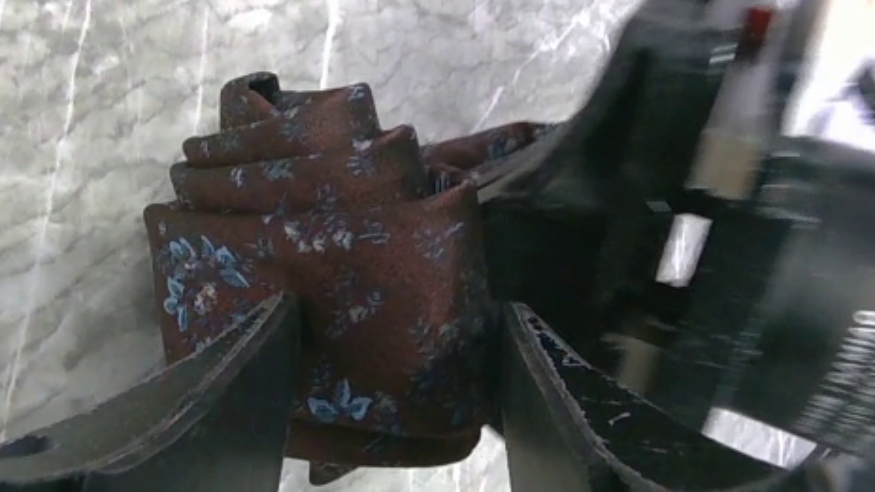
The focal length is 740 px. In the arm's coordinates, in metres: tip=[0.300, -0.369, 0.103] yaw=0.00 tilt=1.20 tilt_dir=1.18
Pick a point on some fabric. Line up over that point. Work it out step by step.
Fabric: pixel (313, 204)
Where the gripper would land: (398, 316)
Error right in the image ≈ -0.019 m
Error up in the image ≈ 0.021 m
Image right, in the arm's axes = (cos(yaw), sin(yaw)) = (cos(0.00), sin(0.00)) = (1.000, 0.000)
Image up, in the arm's axes = (-sin(yaw), cos(yaw)) = (0.000, 1.000)
Move = error right · image right + error up · image up = -0.019 · (1.000, 0.000) + 0.021 · (0.000, 1.000) = (-0.019, 0.021) m
Goal = tip + move = (0.300, -0.369) + (-0.019, 0.021) = (0.281, -0.348) m
Distance to move = √((-0.019)² + 0.021²) = 0.028 m
Already lined up (within 0.02 m)? 0.028 ≥ 0.02, so no
